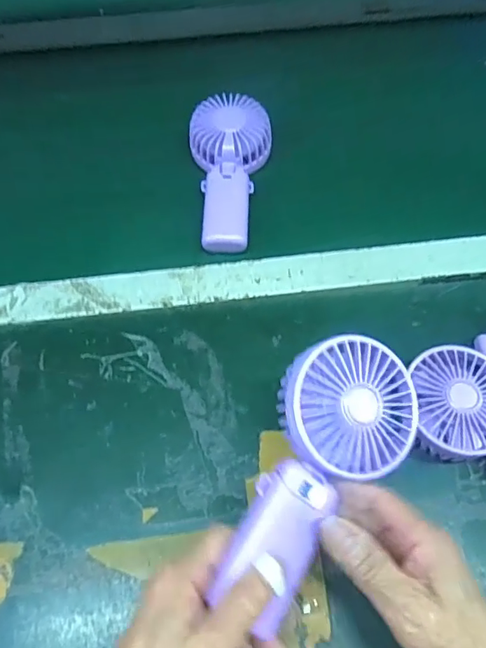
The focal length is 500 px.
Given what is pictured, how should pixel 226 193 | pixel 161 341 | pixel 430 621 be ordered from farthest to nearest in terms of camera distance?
1. pixel 226 193
2. pixel 161 341
3. pixel 430 621

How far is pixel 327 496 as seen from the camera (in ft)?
0.971

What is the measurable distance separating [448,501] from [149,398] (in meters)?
0.255

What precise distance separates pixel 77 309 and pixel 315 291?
0.225 m

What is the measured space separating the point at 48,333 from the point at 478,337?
390mm

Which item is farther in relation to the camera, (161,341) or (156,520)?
(161,341)

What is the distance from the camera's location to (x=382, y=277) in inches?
18.85

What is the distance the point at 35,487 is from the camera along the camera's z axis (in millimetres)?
399

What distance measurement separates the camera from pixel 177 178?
839mm

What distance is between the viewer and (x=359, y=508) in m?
0.309

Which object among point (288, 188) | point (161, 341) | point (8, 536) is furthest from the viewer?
point (288, 188)

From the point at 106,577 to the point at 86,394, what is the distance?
0.477 feet

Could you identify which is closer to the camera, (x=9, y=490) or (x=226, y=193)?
(x=9, y=490)

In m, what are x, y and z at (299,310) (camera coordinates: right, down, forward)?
(0.053, -0.013, 0.470)

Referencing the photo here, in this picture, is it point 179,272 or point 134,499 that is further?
point 179,272

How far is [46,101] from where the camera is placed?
762 millimetres

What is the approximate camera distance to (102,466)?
405mm

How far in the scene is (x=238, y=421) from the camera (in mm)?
423

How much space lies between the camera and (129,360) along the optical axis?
1.476 feet

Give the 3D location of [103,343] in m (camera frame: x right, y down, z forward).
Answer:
(-0.128, 0.018, 0.458)

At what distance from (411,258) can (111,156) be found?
20.77 inches

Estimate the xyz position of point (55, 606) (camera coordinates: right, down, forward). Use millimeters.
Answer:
(-135, 203, 360)

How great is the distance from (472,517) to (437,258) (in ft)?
0.775
